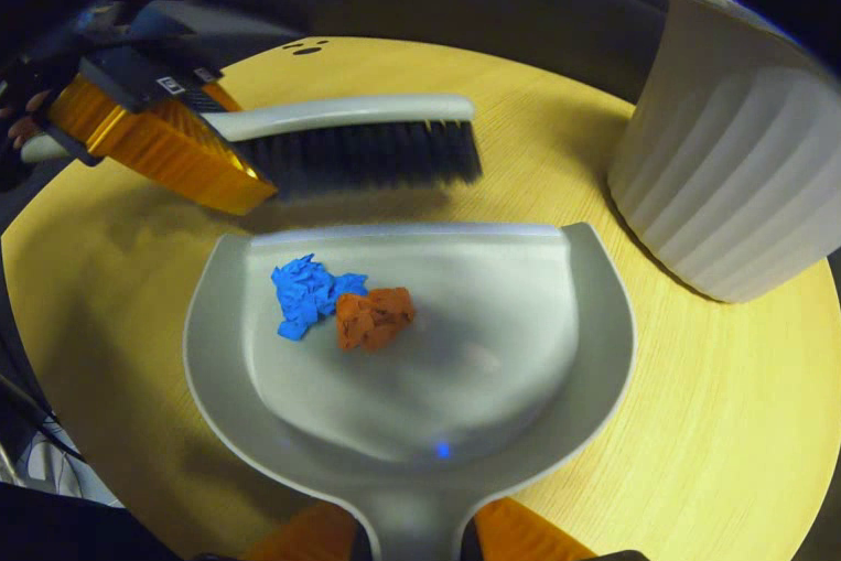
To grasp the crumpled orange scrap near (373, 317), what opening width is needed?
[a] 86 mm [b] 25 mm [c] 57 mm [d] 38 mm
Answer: d
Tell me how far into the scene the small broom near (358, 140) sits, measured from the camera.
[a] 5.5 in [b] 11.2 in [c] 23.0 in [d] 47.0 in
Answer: a
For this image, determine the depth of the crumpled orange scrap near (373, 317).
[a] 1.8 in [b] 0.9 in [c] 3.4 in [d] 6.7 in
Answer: d
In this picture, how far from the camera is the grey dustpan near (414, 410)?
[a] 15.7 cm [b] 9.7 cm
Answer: a
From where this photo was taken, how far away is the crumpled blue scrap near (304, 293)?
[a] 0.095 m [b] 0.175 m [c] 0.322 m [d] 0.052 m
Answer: b
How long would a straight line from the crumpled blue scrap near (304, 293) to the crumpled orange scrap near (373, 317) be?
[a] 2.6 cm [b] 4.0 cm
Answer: b
